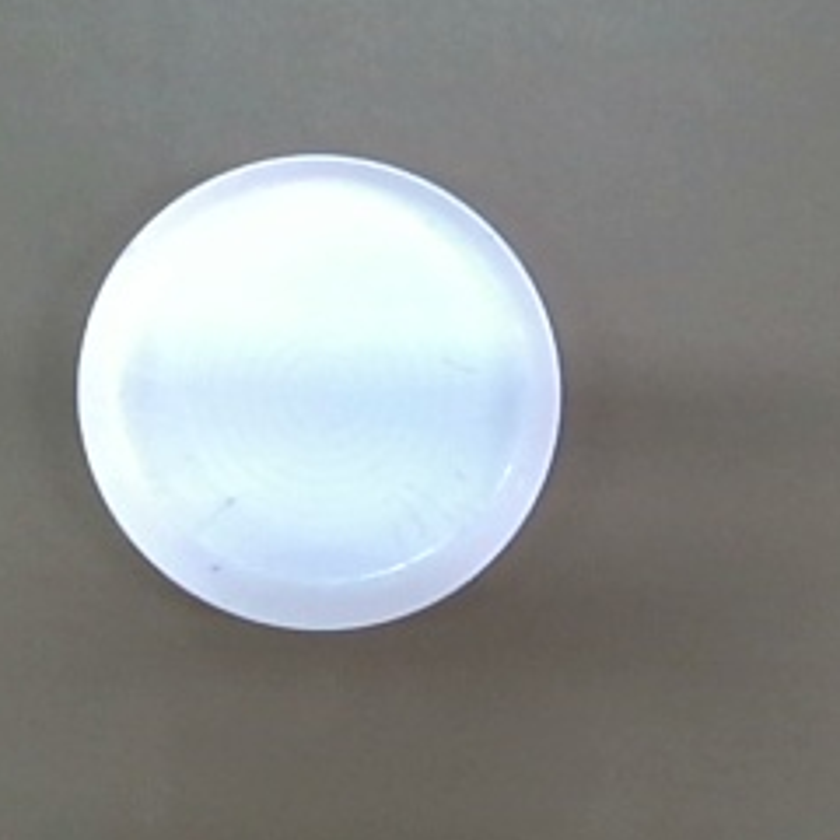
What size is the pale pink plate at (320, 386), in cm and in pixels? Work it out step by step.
Physical size ≈ 18.5 cm
Edges: (78, 393), (561, 393)
Size in the image = 561 − 78 = 483 px
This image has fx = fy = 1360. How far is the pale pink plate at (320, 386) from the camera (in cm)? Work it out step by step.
Distance from the camera = focal length × physical size / size in the image = 1360 × 18.5 / 483 = 52.1 cm
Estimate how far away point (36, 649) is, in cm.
55.3
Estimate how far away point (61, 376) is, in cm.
53.3
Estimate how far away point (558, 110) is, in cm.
51.7
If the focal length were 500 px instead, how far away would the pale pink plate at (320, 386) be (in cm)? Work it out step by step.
Distance from the camera = focal length × physical size / size in the image = 500 × 18.5 / 483 = 19.2 cm
